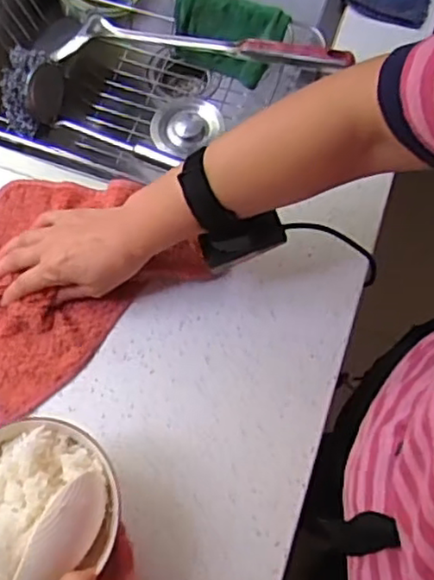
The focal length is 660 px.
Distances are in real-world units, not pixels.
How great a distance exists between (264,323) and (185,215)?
5.78 inches

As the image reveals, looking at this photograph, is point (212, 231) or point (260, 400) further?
point (260, 400)

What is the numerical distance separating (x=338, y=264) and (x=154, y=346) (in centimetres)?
18.3

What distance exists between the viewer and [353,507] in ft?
1.669

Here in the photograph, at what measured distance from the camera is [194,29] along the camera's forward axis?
74.5cm

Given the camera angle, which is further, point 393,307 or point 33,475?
point 393,307

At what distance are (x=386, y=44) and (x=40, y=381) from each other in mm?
510

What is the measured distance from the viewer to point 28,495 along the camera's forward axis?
45.1 cm

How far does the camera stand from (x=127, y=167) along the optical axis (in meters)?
0.751

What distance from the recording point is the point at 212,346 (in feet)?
1.961

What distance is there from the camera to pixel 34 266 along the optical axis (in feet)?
1.876

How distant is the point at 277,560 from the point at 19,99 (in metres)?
0.512

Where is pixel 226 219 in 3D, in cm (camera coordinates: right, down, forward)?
(0.7, -5.5, 50.8)

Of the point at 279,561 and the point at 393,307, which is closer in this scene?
the point at 279,561

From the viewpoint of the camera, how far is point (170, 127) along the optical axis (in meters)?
0.745

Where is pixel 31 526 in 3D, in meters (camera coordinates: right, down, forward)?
(-0.123, 0.155, 0.444)

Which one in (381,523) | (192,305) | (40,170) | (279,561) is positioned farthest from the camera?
(40,170)

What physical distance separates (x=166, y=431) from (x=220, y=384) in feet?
0.201

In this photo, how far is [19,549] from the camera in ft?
1.416

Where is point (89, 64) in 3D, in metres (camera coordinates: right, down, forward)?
(-0.158, -0.280, 0.785)

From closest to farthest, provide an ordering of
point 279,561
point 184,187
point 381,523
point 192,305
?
point 381,523 < point 184,187 < point 279,561 < point 192,305

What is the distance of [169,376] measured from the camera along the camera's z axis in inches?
23.22

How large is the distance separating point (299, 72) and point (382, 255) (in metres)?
0.208
